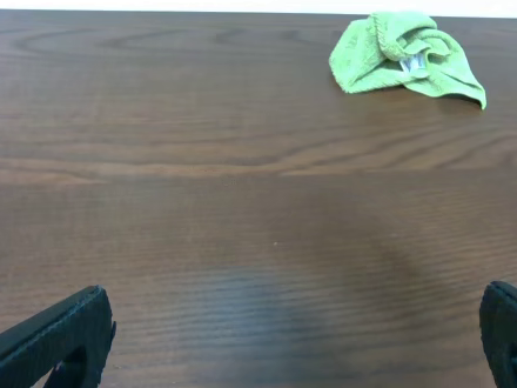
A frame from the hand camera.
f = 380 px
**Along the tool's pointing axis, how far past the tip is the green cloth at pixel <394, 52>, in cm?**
34

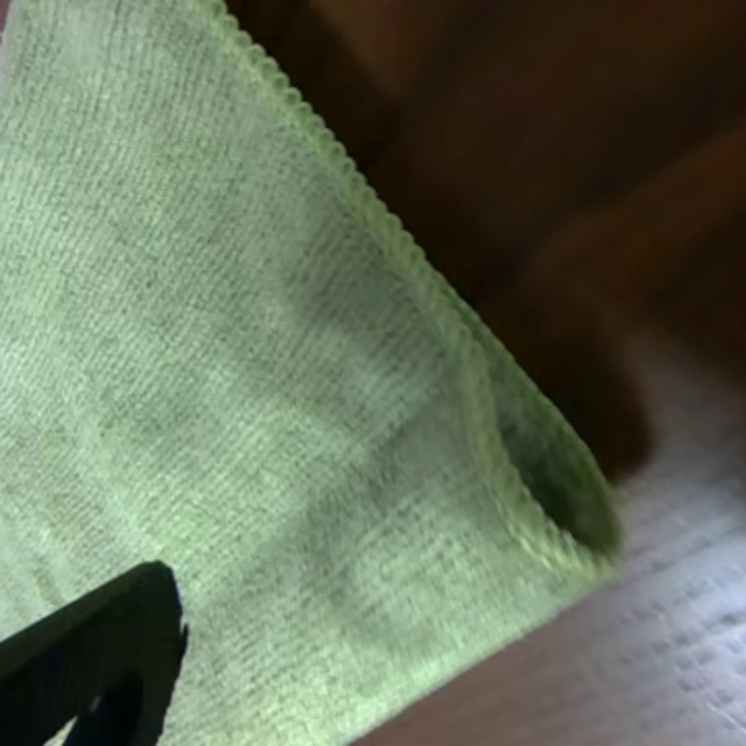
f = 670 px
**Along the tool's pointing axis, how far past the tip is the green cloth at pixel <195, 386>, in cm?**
5

